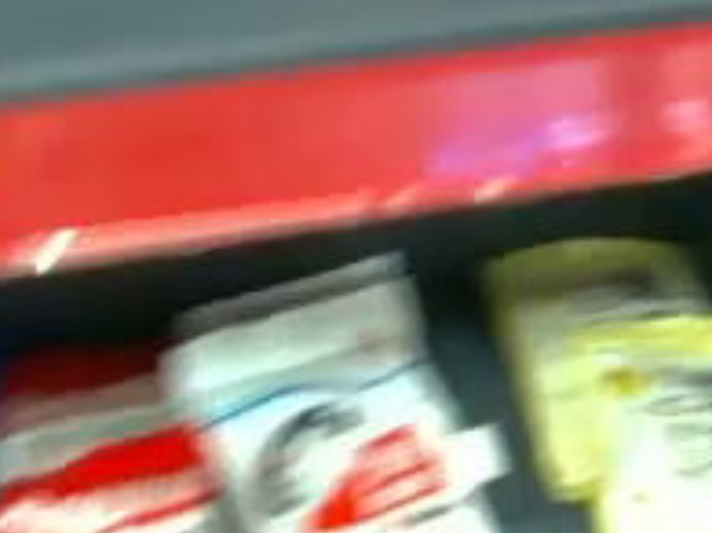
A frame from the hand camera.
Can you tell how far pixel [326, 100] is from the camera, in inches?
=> 12.5 inches
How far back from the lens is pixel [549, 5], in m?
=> 0.327 meters
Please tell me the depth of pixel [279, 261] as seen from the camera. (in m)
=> 0.784 meters
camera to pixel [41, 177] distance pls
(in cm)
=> 30.9 centimeters
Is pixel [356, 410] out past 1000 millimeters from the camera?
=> nope
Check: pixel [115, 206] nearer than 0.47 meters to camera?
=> yep
